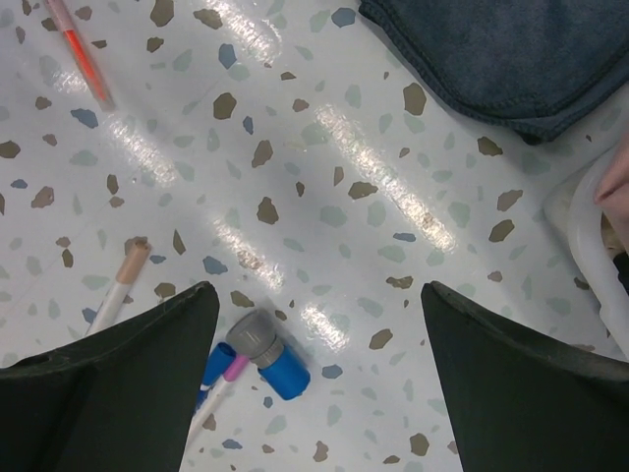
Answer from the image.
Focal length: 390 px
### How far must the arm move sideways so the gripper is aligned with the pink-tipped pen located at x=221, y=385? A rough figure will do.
left: 0.08 m

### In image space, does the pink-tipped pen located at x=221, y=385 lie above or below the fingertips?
below

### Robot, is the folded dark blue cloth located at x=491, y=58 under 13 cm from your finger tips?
no

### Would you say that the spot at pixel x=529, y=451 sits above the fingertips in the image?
no

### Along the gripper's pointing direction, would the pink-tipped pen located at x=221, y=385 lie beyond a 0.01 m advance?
yes

